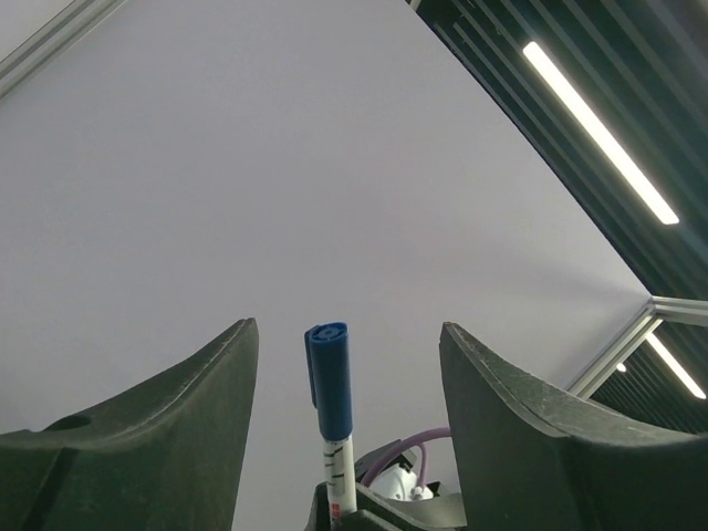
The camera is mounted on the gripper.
**How far is point <403, 233> from me, looking through this camera?**
83.3 cm

**How far is point <454, 355> from me, looking through this camera?**
12.6 cm

**How far is point <233, 487> from me, looking through this camera?**
11.8 cm

